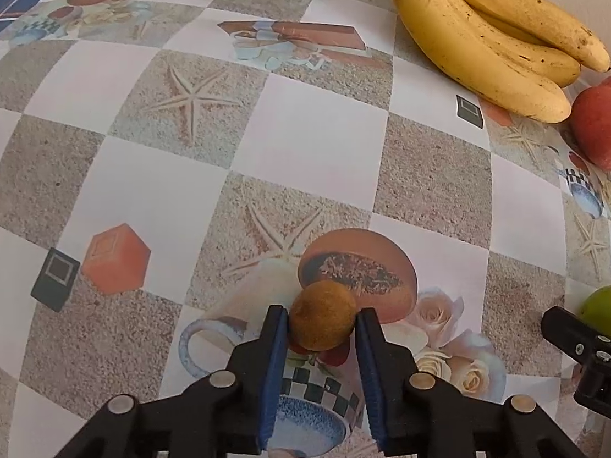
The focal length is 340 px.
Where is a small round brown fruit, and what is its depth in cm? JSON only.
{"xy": [323, 314], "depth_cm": 11.2}
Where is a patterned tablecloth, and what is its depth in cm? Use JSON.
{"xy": [146, 169], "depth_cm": 13.5}
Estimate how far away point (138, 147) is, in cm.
13.7
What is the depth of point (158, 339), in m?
0.114
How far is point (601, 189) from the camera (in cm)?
20.3
